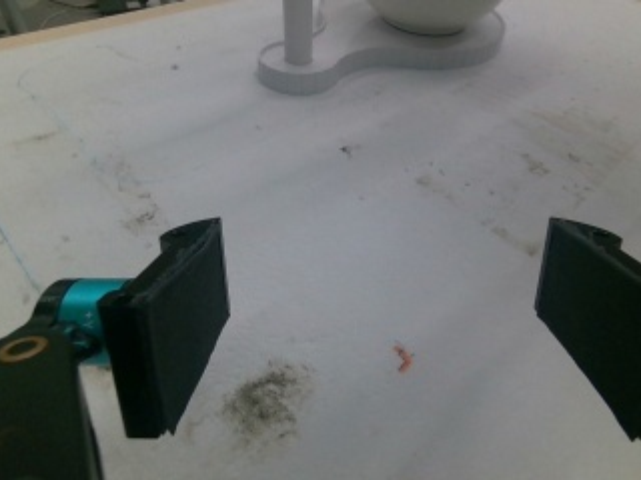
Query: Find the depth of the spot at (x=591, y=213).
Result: 23.2 centimeters
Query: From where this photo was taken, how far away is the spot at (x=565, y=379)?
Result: 16.5 centimeters
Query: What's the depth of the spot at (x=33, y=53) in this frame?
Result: 33.3 centimeters
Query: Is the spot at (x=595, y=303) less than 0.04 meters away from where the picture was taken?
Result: No
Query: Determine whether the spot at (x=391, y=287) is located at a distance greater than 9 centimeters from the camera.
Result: Yes
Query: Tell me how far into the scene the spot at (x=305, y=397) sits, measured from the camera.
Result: 15.8 centimeters
